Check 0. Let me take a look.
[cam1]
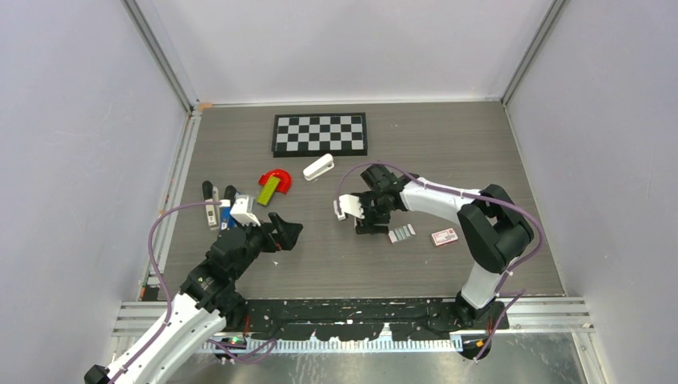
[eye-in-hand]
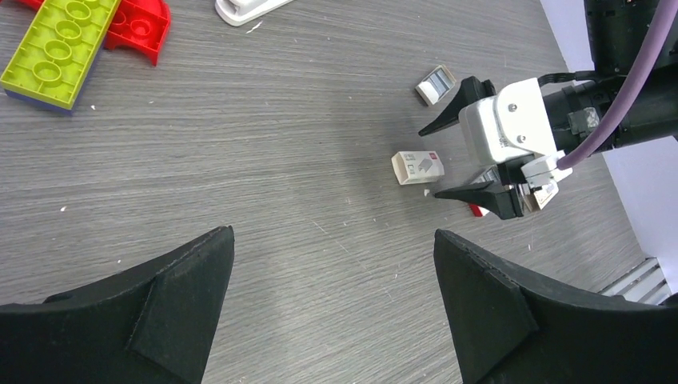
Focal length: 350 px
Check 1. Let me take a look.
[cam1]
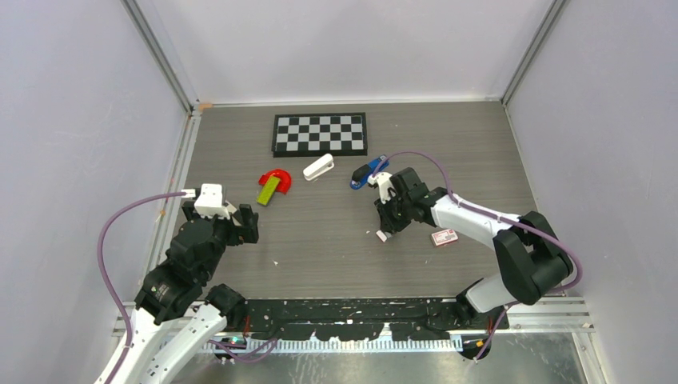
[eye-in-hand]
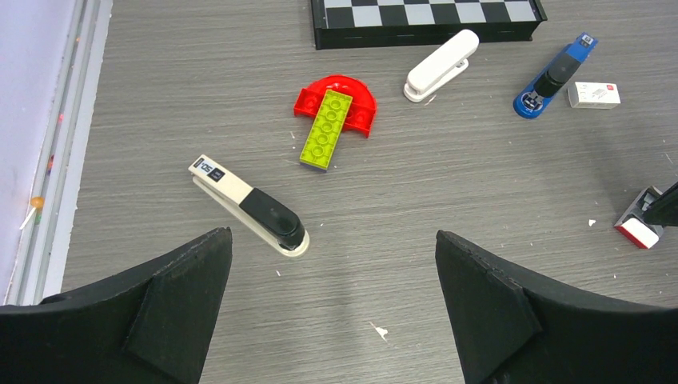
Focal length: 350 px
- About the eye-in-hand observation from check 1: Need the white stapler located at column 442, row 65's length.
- I'd say 11.0 centimetres.
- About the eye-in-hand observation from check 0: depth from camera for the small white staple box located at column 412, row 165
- Estimated at 35.1 centimetres.
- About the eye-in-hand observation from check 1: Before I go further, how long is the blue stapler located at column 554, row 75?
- Maybe 14.3 centimetres.
